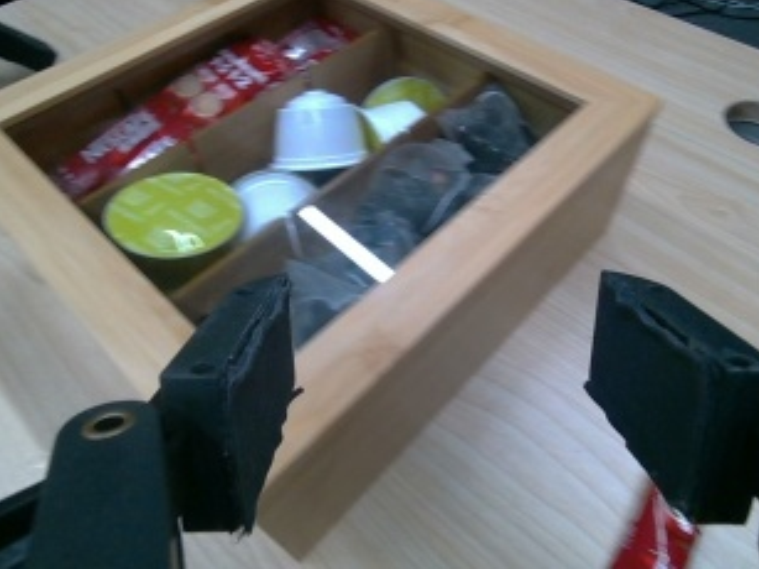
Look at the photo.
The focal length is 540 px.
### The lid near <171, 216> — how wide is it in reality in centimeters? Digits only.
5.3

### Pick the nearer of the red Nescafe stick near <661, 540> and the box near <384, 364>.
box

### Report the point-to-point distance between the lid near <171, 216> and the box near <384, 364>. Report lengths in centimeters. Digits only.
11.5

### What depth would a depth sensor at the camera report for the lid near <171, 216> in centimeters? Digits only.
21.9

